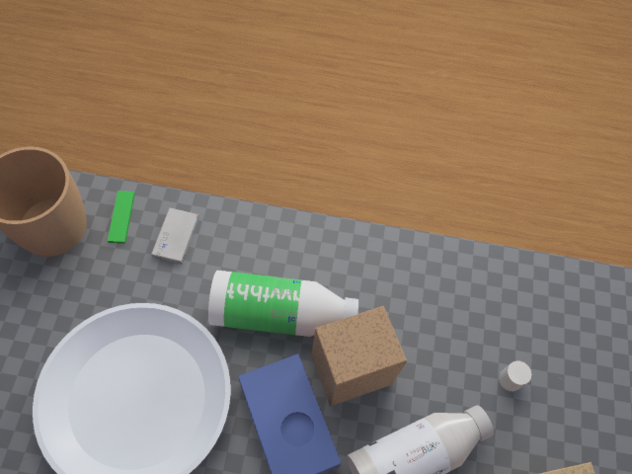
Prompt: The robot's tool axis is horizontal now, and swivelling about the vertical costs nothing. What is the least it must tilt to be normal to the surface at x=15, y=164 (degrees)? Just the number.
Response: 1

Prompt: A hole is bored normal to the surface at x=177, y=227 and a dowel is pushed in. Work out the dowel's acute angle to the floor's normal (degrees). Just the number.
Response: 0

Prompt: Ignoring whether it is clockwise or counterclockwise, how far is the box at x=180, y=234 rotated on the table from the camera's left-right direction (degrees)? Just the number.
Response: 77

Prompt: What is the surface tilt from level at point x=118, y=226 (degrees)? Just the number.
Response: 0

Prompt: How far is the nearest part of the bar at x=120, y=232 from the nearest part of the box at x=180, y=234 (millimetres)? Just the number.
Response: 33

